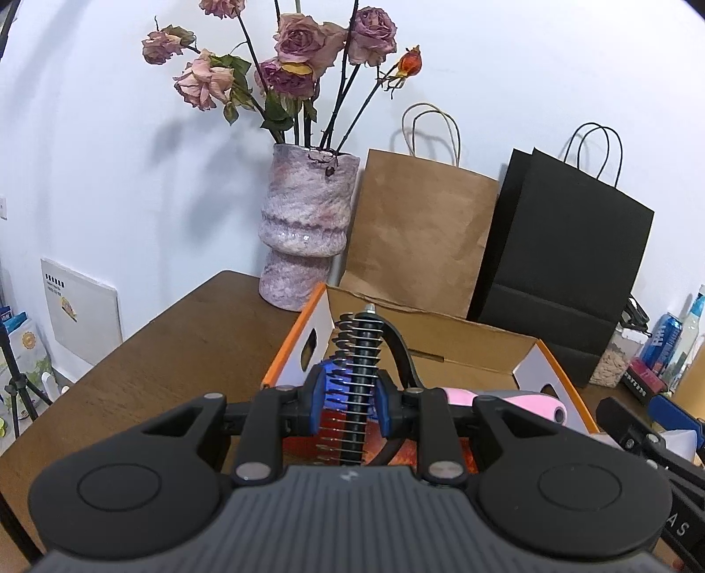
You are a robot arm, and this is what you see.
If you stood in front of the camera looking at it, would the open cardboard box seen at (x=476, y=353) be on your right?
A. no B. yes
A. no
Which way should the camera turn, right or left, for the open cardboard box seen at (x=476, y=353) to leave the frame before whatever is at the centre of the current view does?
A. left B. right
A. left
